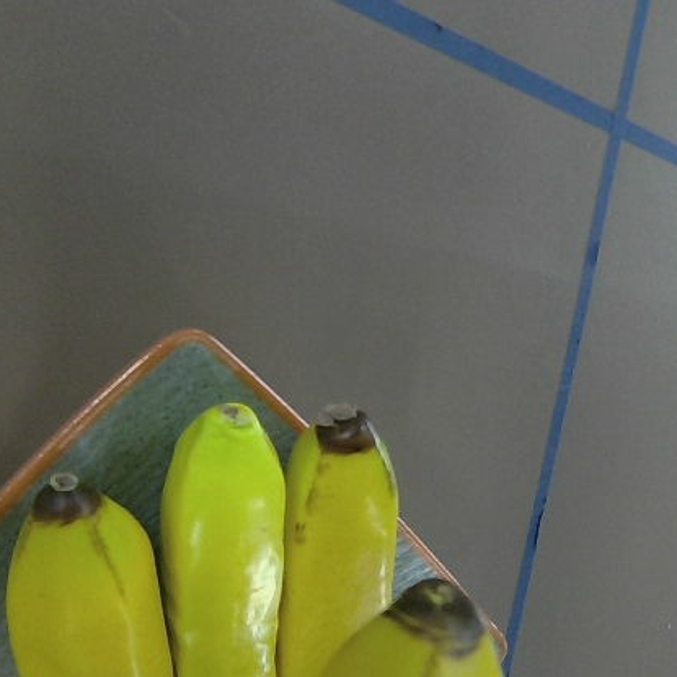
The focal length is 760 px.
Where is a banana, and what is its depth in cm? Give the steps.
Pixel: (85, 612)
Endpoints: (10, 645), (163, 620)
Span in the image = sqrt((163 - 10)^2 + (645 - 620)^2) = 155 px
Actual span: about 3.7 cm
Depth = focal length * actual span / span in the image = 760 * 3.7 / 155 = 18.1 cm
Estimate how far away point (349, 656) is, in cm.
12.9
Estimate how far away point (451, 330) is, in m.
0.348
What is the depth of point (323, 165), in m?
0.289
